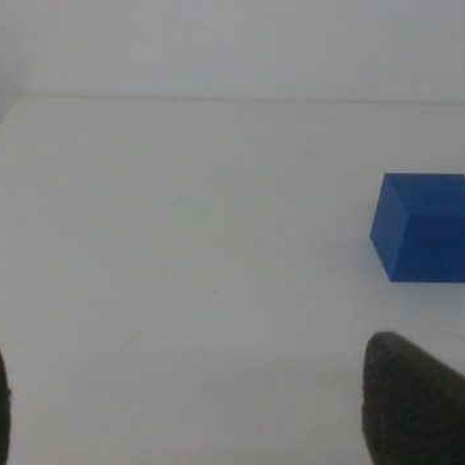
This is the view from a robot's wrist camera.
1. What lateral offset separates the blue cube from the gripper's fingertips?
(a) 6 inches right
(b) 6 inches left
a
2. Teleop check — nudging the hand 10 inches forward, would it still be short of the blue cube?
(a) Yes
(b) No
b
